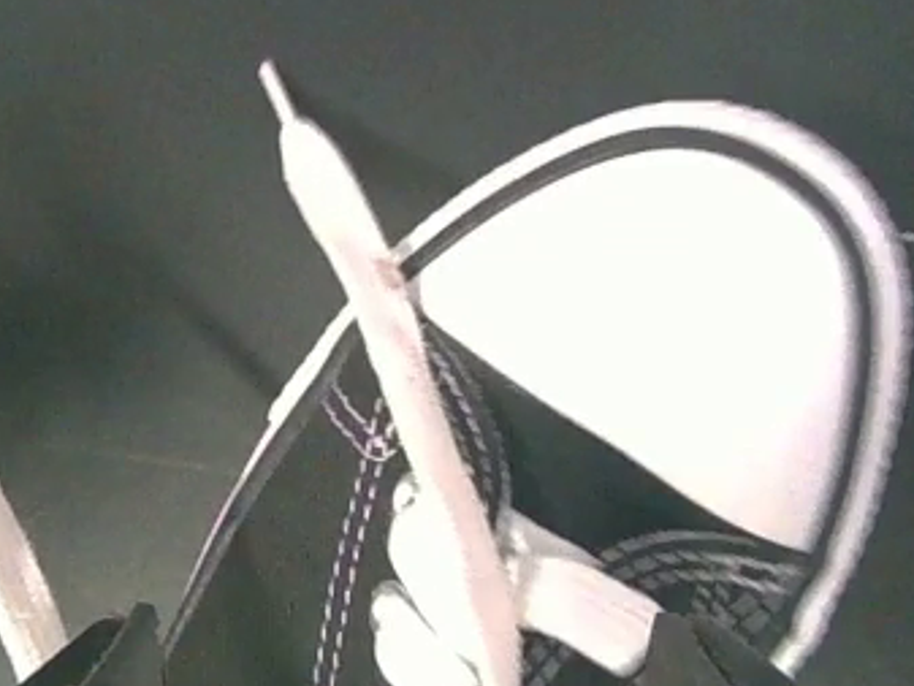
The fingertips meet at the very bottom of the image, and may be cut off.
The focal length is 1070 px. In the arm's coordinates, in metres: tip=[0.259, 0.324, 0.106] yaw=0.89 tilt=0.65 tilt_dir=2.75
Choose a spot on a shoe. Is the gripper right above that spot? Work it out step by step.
Shoe: at (606, 405)
Where the gripper would land: (483, 606)
Error right in the image ≈ 0.016 m
Error up in the image ≈ 0.027 m
Image right, in the arm's axes = (cos(yaw), sin(yaw)) = (cos(0.89), sin(0.89)) = (0.629, 0.777)
Image up, in the arm's axes = (-sin(yaw), cos(yaw)) = (-0.777, 0.629)
Move = error right × image right + error up × image up = 0.016 × (0.629, 0.777) + 0.027 × (-0.777, 0.629) = (-0.011, 0.029) m
Target = tip + move = (0.259, 0.324) + (-0.011, 0.029) = (0.248, 0.353) m
Distance to move = √((-0.011)² + 0.029²) = 0.031 m
Lined up (within 0.02 m)? 0.031 ≥ 0.02, so no
